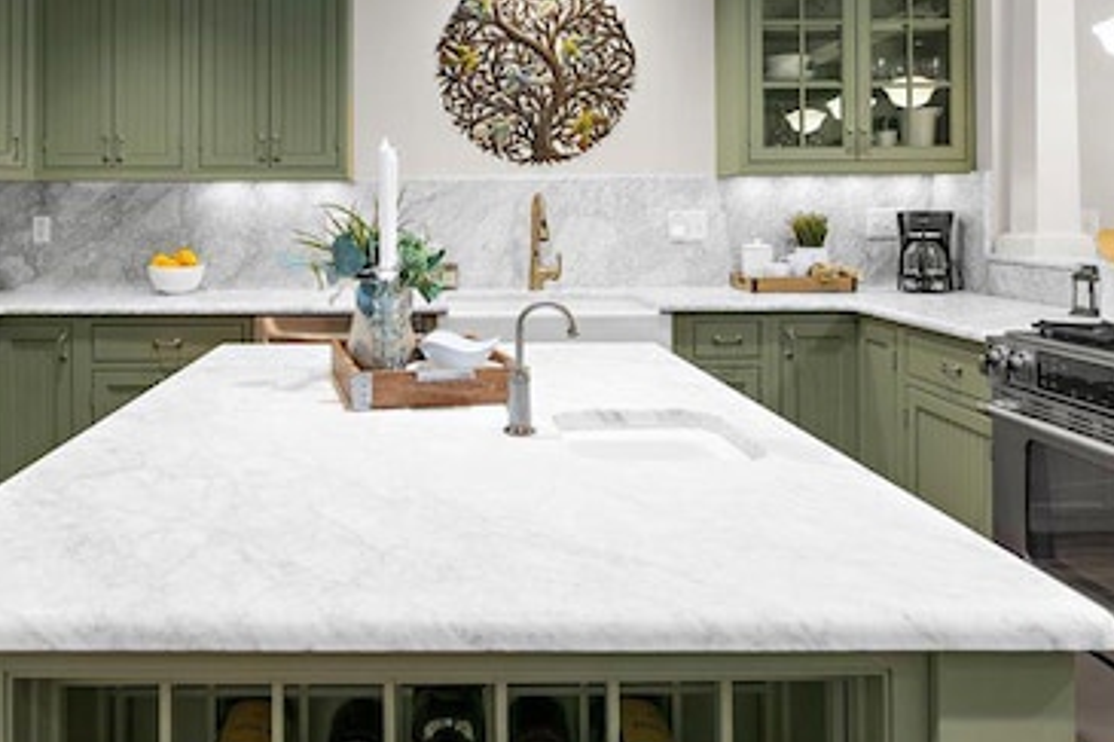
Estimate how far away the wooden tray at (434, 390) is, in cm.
196.1
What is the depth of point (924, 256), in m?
4.699
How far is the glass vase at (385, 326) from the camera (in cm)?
206.2
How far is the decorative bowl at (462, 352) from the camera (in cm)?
204.3
